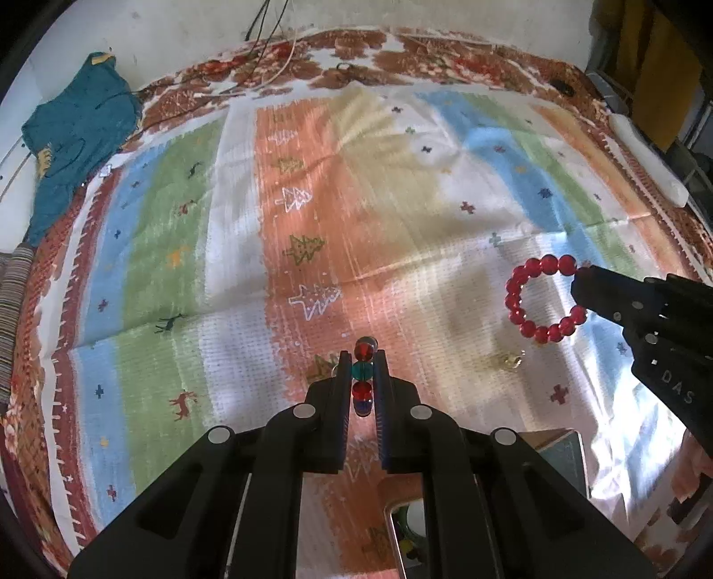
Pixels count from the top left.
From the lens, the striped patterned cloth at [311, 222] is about 0.27 m away.
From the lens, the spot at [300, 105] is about 0.39 m away.
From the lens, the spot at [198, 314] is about 0.22 m away.
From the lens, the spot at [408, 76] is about 0.47 m away.
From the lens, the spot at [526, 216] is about 0.29 m away.
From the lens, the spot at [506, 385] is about 0.21 m away.
